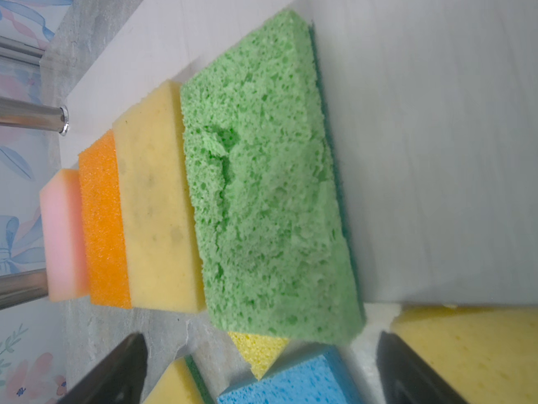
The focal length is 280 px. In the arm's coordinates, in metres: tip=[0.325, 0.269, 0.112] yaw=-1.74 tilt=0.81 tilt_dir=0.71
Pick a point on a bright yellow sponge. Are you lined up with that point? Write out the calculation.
Bright yellow sponge: at (259, 348)
Going straight down, the gripper lands at: (296, 329)
Offset right in the picture ≈ -0.076 m
Offset up in the picture ≈ -0.057 m
Picture right, in the arm's axes = (cos(yaw), sin(yaw)) = (cos(-1.74), sin(-1.74)) = (-0.168, -0.986)
Picture up, in the arm's axes = (-sin(yaw), cos(yaw)) = (0.986, -0.168)
Move = offset right · picture right + offset up · picture up = -0.076 · (-0.168, -0.986) + (-0.057) · (0.986, -0.168) = (-0.043, 0.085) m
New position = tip + move = (0.325, 0.269) + (-0.043, 0.085) = (0.282, 0.354) m
Length of the move = √((-0.043)² + 0.085²) = 0.095 m
Lined up (within 0.02 m)? 0.095 ≥ 0.02, so no
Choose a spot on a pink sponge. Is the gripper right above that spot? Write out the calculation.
Pink sponge: at (61, 199)
Going straight down, the gripper lands at: (296, 329)
Offset right in the picture ≈ -0.225 m
Offset up in the picture ≈ 0.045 m
Picture right, in the arm's axes = (cos(yaw), sin(yaw)) = (cos(-1.74), sin(-1.74)) = (-0.168, -0.986)
Picture up, in the arm's axes = (-sin(yaw), cos(yaw)) = (0.986, -0.168)
Move = offset right · picture right + offset up · picture up = -0.225 · (-0.168, -0.986) + 0.045 · (0.986, -0.168) = (0.082, 0.214) m
New position = tip + move = (0.325, 0.269) + (0.082, 0.214) = (0.407, 0.483) m
Length of the move = √(0.082² + 0.214²) = 0.229 m
Lined up (within 0.02 m)? 0.229 ≥ 0.02, so no
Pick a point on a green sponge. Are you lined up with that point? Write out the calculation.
Green sponge: at (278, 277)
Going straight down, the gripper lands at: (296, 329)
Offset right in the picture ≈ -0.008 m
Offset up in the picture ≈ 0.018 m
Picture right, in the arm's axes = (cos(yaw), sin(yaw)) = (cos(-1.74), sin(-1.74)) = (-0.168, -0.986)
Picture up, in the arm's axes = (-sin(yaw), cos(yaw)) = (0.986, -0.168)
Move = offset right · picture right + offset up · picture up = -0.008 · (-0.168, -0.986) + 0.018 · (0.986, -0.168) = (0.019, 0.005) m
New position = tip + move = (0.325, 0.269) + (0.019, 0.005) = (0.344, 0.274) m
Length of the move = √(0.019² + 0.005²) = 0.01965 m
Lined up (within 0.02 m)? 0.01965 < 0.02, so yes
